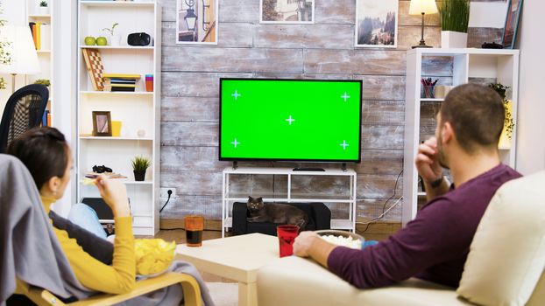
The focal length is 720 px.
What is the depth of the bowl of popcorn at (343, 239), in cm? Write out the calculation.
Endpoints: (315, 231), (365, 242)
True span ≈ 17.5 cm
Apparent span = sqrt((365 - 315)^2 + (242 - 231)^2) = 51 px
Distance = focal length * true span / apparent span = 720 * 17.5 / 51 = 247.1 cm
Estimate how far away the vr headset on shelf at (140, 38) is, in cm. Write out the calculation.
Endpoints: (126, 39), (151, 39)
True span ≈ 19.7 cm
Apparent span = 151 - 126 = 25 px
Distance = focal length * true span / apparent span = 720 * 19.7 / 25 = 567.4 cm
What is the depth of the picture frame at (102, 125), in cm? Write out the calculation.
Endpoints: (102, 111), (102, 136)
True span ≈ 20.6 cm
Apparent span = 136 - 111 = 25 px
Distance = focal length * true span / apparent span = 720 * 20.6 / 25 = 593.3 cm
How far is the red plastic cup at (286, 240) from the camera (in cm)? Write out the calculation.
Endpoints: (287, 224), (287, 256)
True span ≈ 12.5 cm
Apparent span = 256 - 224 = 32 px
Distance = focal length * true span / apparent span = 720 * 12.5 / 32 = 281.2 cm
